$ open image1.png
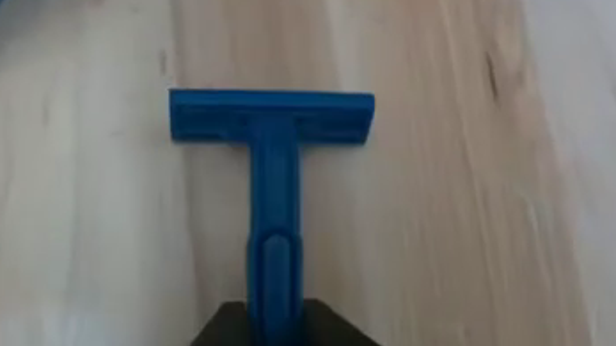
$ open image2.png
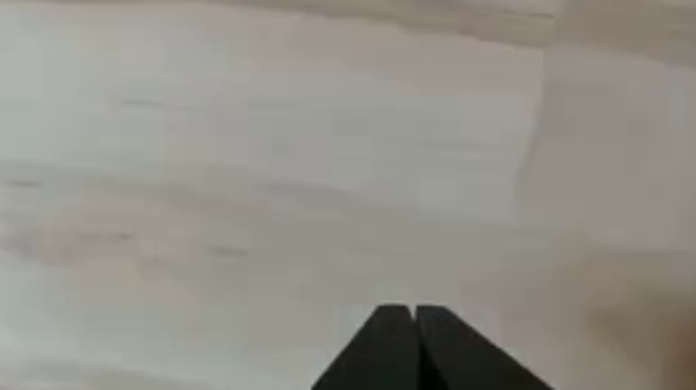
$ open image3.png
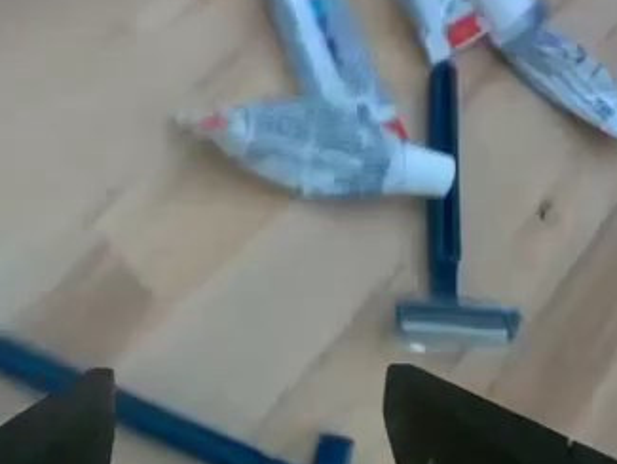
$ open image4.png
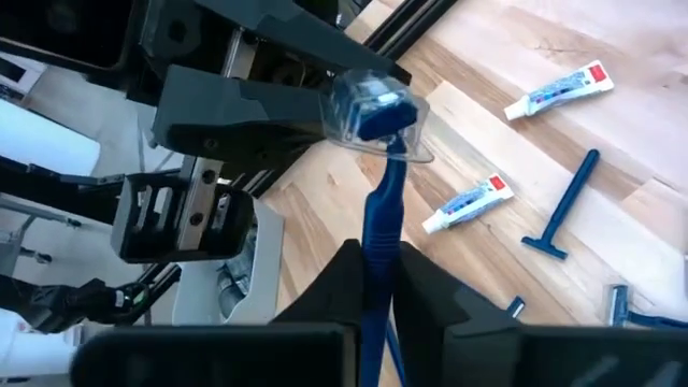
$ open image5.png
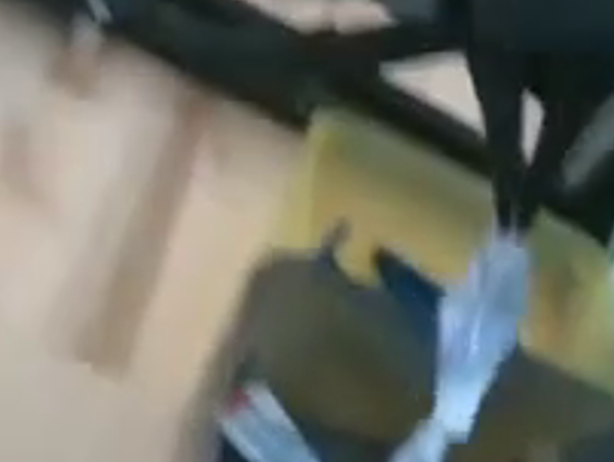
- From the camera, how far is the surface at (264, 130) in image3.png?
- 19.8 cm
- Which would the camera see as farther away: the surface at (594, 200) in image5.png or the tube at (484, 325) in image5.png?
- the surface at (594, 200) in image5.png
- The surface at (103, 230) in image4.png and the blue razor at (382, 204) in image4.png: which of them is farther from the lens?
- the surface at (103, 230) in image4.png
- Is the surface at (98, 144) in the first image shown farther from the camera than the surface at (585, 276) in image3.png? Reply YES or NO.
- NO
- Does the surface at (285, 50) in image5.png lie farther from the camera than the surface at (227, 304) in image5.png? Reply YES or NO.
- YES
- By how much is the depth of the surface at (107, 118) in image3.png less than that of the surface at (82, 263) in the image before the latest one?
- 319.0 cm
